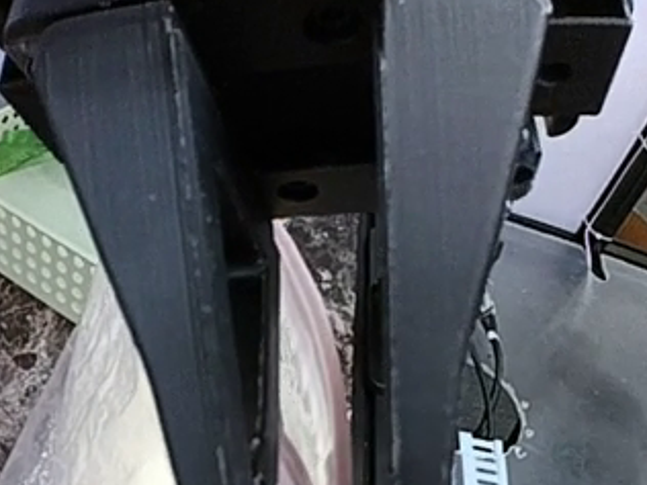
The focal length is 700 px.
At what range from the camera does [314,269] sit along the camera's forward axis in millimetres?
619

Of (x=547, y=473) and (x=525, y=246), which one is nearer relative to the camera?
(x=547, y=473)

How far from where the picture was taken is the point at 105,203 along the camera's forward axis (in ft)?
0.272

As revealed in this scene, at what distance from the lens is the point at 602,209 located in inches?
30.82

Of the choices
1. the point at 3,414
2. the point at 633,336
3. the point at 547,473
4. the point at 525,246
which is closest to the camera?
the point at 3,414

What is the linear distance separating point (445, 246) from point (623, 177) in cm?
74.7

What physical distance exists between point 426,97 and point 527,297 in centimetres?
64.5

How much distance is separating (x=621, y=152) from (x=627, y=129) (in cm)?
2.9

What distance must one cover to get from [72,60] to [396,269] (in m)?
0.049

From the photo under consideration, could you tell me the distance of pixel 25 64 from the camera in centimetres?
9.3

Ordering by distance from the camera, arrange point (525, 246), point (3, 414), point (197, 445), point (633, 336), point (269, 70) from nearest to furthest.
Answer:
point (197, 445), point (269, 70), point (3, 414), point (633, 336), point (525, 246)

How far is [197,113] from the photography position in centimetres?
8.6

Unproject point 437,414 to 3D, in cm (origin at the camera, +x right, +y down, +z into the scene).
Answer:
(1.4, 2.1, 8.3)

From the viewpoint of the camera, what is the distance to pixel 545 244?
782mm

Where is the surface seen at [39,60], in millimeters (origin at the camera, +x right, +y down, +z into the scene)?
(-38, -25, 87)

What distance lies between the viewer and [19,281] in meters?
0.500

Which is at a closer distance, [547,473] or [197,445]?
[197,445]

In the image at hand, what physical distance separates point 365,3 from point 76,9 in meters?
0.038

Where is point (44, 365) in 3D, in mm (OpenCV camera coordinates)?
(-196, 83, 461)

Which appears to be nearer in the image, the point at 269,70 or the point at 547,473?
the point at 269,70

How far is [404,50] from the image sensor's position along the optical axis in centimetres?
8.1

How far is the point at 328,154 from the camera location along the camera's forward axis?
0.406 feet
